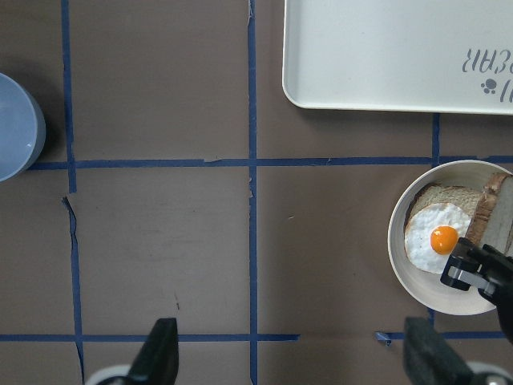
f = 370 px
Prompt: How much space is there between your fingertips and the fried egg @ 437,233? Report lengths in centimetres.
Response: About 37.6 centimetres.

